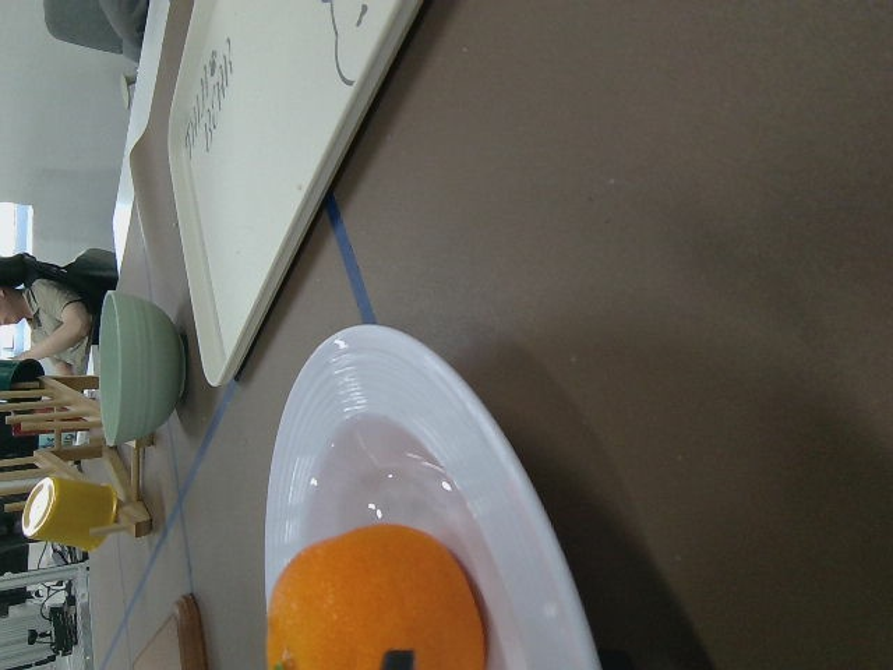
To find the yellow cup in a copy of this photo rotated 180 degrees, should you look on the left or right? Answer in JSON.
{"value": "right"}
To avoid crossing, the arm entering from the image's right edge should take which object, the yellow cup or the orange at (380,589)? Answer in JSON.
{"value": "the orange"}
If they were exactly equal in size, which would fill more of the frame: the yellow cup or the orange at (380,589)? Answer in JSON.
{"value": "the orange"}
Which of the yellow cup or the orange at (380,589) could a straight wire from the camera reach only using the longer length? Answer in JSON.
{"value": "the yellow cup"}
